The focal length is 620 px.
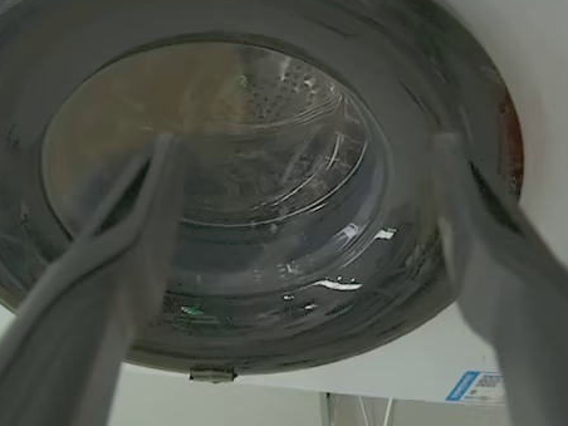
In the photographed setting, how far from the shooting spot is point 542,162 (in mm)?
533

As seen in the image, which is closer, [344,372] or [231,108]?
[231,108]

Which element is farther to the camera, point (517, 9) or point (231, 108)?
point (231, 108)

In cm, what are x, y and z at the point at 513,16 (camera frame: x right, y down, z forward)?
(16.7, -14.3, 43.4)

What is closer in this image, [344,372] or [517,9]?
[517,9]

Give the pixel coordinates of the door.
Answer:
[3,87]

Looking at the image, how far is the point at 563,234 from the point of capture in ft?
1.96

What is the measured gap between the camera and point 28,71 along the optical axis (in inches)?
16.70

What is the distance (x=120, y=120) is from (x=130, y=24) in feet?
0.42

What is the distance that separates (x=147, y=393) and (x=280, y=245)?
3.150ft

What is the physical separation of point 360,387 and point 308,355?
14.8cm

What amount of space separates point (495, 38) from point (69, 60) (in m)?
0.31

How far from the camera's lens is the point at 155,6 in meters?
0.39

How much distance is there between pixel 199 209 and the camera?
61.1cm

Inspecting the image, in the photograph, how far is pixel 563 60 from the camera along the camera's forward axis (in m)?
0.46

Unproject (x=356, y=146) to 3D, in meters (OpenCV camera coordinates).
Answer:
(0.066, -0.062, 0.566)

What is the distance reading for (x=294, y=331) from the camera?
64.7 centimetres

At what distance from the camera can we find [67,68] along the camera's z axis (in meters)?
0.43
